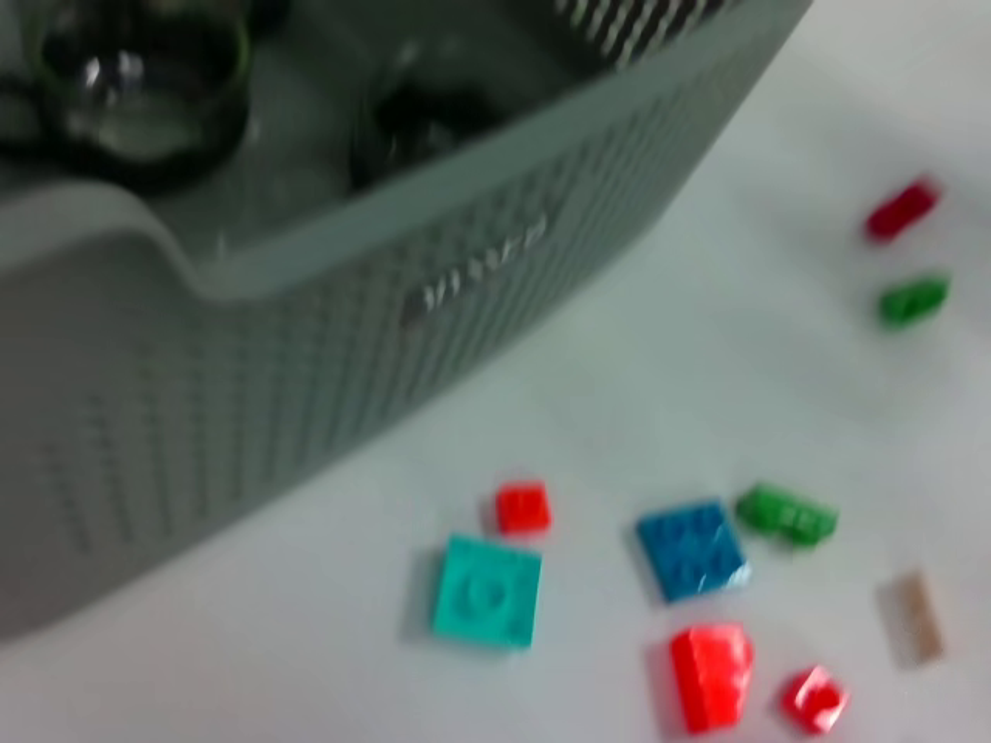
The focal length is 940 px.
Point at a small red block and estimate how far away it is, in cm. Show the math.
Pixel: (521, 502)
Edge pixels: (521, 484), (525, 535)
Size in the image = sqrt((525 - 521)**2 + (535 - 484)**2) = 51 px
Actual size ~ 1.8 cm
Distance = focal length * actual size / size in the image = 940 * 1.8 / 51 = 33.2 cm
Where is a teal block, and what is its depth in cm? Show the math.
Pixel: (490, 581)
Edge pixels: (439, 583), (537, 602)
Size in the image = sqrt((537 - 439)**2 + (602 - 583)**2) = 100 px
Actual size ~ 3.3 cm
Distance = focal length * actual size / size in the image = 940 * 3.3 / 100 = 31.0 cm
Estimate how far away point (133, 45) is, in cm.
36.8
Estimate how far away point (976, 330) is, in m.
0.438
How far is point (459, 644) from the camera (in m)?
0.308
